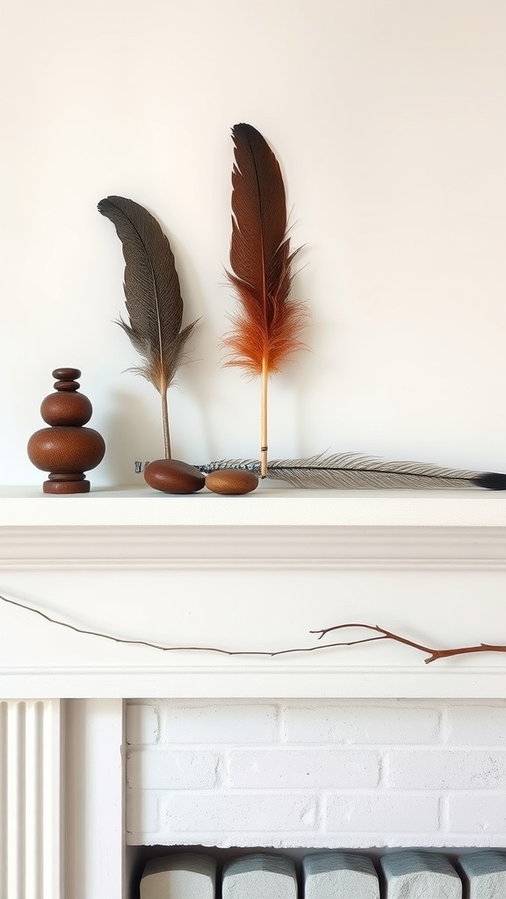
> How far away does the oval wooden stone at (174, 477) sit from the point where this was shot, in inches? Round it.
Approx. 46 in.
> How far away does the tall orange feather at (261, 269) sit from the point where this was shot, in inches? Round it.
Approx. 51 in.
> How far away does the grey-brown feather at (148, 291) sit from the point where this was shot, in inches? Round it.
Approx. 51 in.
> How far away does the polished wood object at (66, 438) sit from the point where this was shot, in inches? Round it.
Approx. 47 in.
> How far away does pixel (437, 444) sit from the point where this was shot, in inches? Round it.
Approx. 53 in.
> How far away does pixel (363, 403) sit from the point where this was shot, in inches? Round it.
Approx. 53 in.
